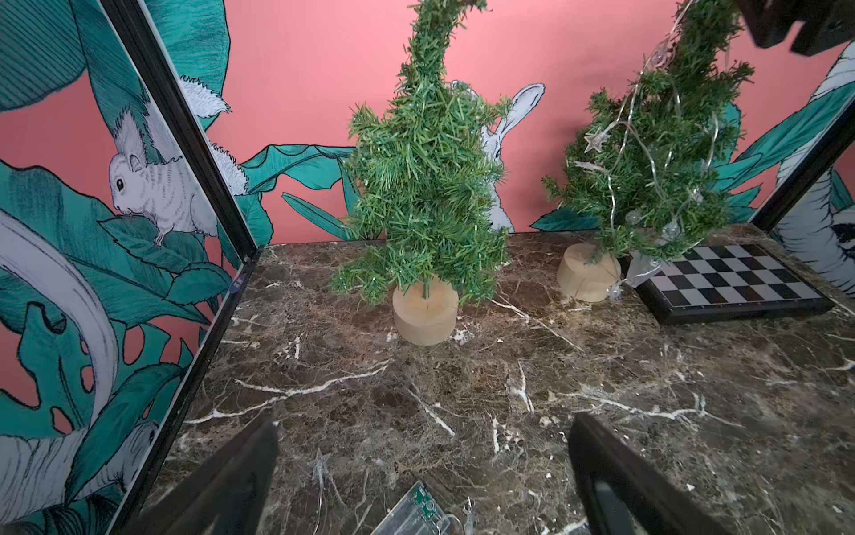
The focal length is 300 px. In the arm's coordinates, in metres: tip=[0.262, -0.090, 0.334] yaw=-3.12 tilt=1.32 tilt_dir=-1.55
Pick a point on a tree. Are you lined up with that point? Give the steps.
Tree: at (423, 171)
Spot straight below the gripper: below the picture
Offset right in the picture ~ 0.003 m
Offset up in the picture ~ 0.225 m
Picture right, in the arm's axes = (cos(yaw), sin(yaw)) = (cos(-3.12), sin(-3.12)) = (-1.000, -0.022)
Picture up, in the arm's axes = (-sin(yaw), cos(yaw)) = (0.022, -1.000)
Move = offset right * picture right + offset up * picture up = 0.003 * (-1.000, -0.022) + 0.225 * (0.022, -1.000) = (0.002, -0.225) m
Target = tip + move = (0.262, -0.090) + (0.002, -0.225) = (0.264, -0.315) m
Distance to move = sqrt(0.002**2 + (-0.225)**2) = 0.225 m
Lined up (within 0.02 m)? 0.225 >= 0.02, so no
